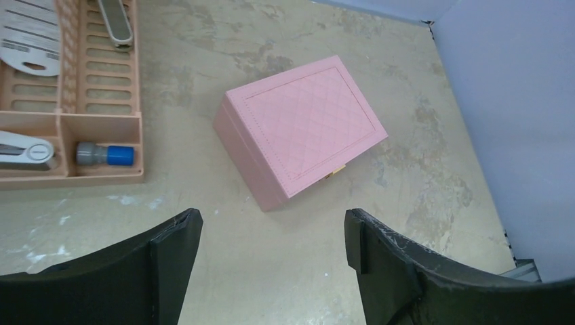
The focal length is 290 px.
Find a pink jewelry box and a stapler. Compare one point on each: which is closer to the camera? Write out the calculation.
Pink jewelry box: at (296, 123), depth: about 43.3 cm
Stapler: at (26, 152), depth: about 32.8 cm
Compare the depths: 32.8 < 43.3
Closer to the camera: stapler
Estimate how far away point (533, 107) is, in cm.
70.0
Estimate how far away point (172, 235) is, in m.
0.11
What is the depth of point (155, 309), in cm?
9.6
